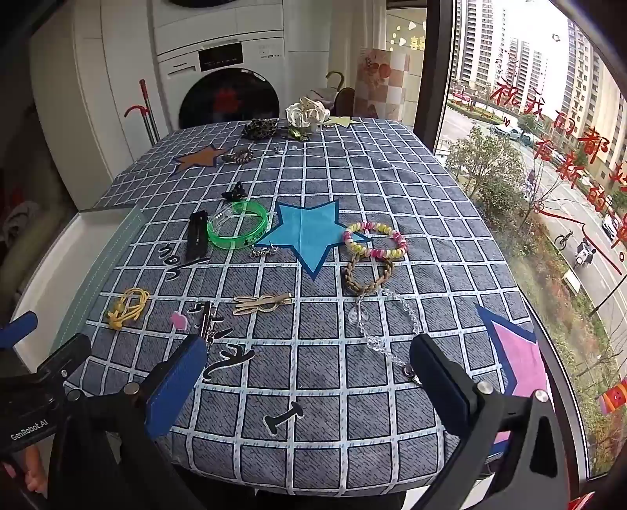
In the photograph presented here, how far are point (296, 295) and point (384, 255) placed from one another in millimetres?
100

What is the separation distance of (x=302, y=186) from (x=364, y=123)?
15.12 inches

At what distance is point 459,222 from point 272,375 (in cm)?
30.9

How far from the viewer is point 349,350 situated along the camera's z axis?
0.618 feet

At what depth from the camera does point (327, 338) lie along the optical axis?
0.644ft

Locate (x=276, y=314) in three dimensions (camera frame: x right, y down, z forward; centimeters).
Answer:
(-2.7, 4.2, 21.2)

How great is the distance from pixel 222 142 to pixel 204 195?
0.242 m

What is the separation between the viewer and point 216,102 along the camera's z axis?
2.838 feet

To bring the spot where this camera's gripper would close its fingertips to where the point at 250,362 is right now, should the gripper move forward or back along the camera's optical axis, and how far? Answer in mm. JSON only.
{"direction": "forward", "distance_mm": 54}

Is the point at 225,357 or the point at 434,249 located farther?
the point at 434,249

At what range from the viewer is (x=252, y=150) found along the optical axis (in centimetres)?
43.9

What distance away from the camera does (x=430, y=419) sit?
0.480 feet

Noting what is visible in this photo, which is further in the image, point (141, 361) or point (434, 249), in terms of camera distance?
point (434, 249)

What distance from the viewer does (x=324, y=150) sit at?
42.8 cm

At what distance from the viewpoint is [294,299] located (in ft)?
0.729

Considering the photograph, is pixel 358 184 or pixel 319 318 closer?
pixel 319 318

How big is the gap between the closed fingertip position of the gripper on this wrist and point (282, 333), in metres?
0.076

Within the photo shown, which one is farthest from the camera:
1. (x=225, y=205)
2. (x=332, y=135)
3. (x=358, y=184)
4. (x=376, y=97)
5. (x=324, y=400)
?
(x=376, y=97)

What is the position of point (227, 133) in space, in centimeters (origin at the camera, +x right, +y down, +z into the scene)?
(-20.9, -35.6, 54.1)

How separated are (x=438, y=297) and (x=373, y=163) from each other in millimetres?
278

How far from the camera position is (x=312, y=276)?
9.37 inches

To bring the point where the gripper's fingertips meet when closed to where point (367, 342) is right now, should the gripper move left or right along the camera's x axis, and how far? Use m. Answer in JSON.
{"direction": "right", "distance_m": 0.049}

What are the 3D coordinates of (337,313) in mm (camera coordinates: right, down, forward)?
(27, 41, 211)

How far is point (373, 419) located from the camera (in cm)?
15.3

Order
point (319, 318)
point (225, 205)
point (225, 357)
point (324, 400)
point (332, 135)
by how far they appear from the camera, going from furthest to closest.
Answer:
point (332, 135) > point (225, 205) > point (319, 318) > point (225, 357) > point (324, 400)

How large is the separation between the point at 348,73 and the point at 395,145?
73.7 cm

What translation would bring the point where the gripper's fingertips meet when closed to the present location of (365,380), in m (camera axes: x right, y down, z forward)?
(0.045, 0.053, 0.043)
